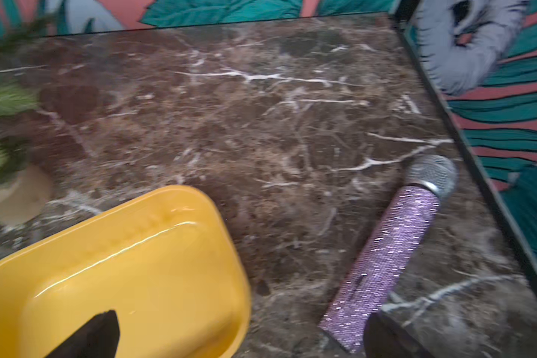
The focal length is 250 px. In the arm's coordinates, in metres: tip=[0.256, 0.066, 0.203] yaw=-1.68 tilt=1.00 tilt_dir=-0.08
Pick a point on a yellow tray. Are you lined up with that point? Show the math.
Yellow tray: pixel (149, 261)
Spot straight below the gripper: (246, 335)
Offset right in the picture: about -0.115 m
Offset up in the picture: about 0.070 m
Picture right, in the arm's axes = (cos(yaw), sin(yaw)) = (cos(-1.68), sin(-1.68)) = (-0.109, -0.994)
Picture up, in the arm's axes = (-sin(yaw), cos(yaw)) = (0.994, -0.109)
Move = offset right * picture right + offset up * picture up = -0.115 * (-0.109, -0.994) + 0.070 * (0.994, -0.109) = (0.082, 0.107) m
New position = tip + move = (0.256, 0.066) + (0.082, 0.107) = (0.338, 0.173) m
Length of the move = sqrt(0.082^2 + 0.107^2) = 0.135 m
Lined up (within 0.02 m)? 0.135 >= 0.02, so no
